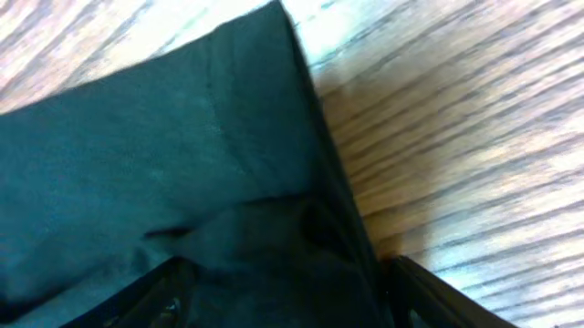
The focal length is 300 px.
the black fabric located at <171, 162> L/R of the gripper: Left
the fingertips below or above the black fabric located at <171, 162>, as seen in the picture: Below
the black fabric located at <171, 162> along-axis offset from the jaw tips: 0.012 meters
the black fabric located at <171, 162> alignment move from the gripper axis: 0.037 meters to the left; 0.033 meters up
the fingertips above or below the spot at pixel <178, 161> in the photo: Below
